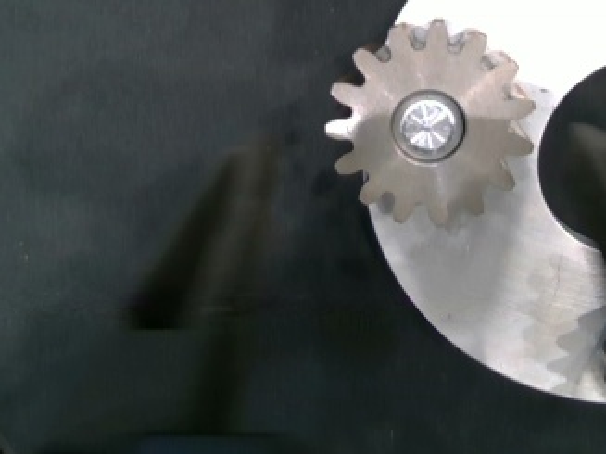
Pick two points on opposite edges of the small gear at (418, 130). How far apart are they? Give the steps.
Actual span ≈ 4.0 cm
Endpoints: (366, 174), (508, 58)
Span in the image = sqrt((508 - 366)^2 + (174 - 58)^2) = 183 px
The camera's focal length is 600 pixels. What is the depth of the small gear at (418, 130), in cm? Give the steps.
Depth = focal length * actual span / span in the image = 600 * 4.0 / 183 = 13.1 cm
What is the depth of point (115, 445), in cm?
6.5
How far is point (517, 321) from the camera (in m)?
0.162
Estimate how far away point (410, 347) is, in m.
0.175
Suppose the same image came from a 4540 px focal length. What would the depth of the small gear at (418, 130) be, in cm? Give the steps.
Depth = focal length * actual span / span in the image = 4540 * 4.0 / 183 = 99.2 cm
